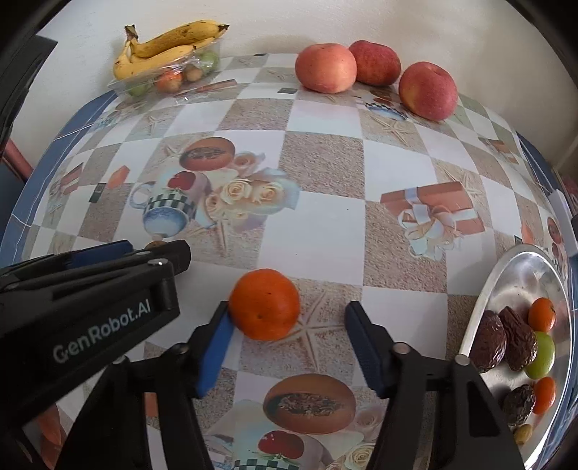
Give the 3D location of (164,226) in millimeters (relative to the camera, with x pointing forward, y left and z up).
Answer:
(149, 94, 16)

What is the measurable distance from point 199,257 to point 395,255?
0.131 m

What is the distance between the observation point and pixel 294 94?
207 mm

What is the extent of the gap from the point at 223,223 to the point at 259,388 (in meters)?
0.109

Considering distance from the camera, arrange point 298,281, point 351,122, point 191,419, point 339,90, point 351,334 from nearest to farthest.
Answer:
point 191,419
point 351,334
point 298,281
point 351,122
point 339,90

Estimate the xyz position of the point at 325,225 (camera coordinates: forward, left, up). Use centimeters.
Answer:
(14.5, -2.5, 1.6)

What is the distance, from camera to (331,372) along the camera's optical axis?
0.111 meters

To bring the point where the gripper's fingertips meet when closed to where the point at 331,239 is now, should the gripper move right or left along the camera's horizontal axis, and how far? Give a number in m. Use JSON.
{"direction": "right", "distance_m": 0.027}

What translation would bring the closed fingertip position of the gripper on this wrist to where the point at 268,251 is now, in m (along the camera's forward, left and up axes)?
(0.011, 0.013, 0.034)

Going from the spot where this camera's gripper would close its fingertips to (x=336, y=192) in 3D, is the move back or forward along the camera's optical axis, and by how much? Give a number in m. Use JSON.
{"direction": "forward", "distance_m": 0.024}

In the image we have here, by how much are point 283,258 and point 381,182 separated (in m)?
0.095

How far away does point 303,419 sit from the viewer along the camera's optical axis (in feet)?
0.328

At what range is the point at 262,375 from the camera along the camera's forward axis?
0.111m

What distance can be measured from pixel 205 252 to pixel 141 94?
1.144 ft

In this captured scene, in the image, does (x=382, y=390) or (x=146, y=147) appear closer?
(x=382, y=390)

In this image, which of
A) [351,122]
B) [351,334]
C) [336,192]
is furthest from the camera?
[351,122]

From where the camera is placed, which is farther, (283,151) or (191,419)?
(283,151)

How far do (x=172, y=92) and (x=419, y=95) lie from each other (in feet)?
1.082

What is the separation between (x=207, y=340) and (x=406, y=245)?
13.4 cm

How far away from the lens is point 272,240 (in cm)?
14.2

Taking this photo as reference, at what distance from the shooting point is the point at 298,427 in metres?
0.098

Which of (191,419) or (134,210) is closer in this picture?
(191,419)

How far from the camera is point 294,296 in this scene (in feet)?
0.344

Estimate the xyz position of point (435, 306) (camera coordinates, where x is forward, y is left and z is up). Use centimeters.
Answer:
(12.2, -9.9, -3.9)

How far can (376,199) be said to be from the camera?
150 mm

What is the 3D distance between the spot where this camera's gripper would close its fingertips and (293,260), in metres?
0.030

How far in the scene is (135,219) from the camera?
0.153 m
